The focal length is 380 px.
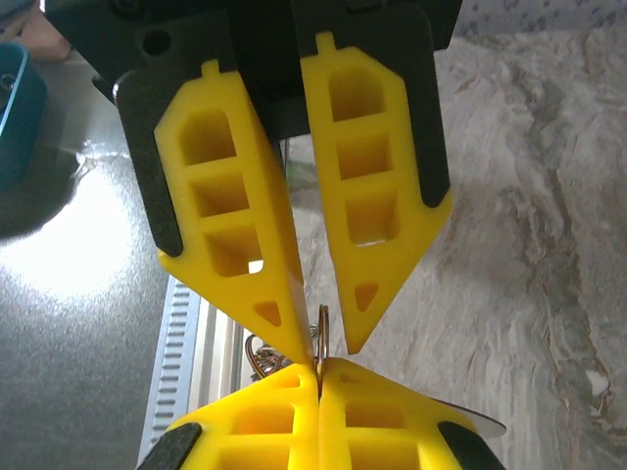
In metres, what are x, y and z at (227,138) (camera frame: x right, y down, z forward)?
(-0.019, -0.021, 0.083)

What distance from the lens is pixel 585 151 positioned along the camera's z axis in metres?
0.480

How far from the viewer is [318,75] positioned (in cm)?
7.4

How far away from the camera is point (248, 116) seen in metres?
0.075

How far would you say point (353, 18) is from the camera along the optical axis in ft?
0.240

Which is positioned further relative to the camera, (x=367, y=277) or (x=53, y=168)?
(x=53, y=168)

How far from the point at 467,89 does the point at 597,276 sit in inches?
11.93

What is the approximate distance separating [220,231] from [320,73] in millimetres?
37

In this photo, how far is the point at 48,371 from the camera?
15.03 inches

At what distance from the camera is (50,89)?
0.594m

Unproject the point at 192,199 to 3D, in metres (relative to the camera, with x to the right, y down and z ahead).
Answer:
(-0.024, -0.007, 0.076)

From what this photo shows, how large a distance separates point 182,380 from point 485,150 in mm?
445

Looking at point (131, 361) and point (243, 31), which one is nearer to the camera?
point (243, 31)

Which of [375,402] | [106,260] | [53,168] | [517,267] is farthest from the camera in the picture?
[53,168]

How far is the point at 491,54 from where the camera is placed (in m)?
0.582

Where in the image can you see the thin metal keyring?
[321,333]

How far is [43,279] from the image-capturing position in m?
0.433

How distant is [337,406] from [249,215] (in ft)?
0.130
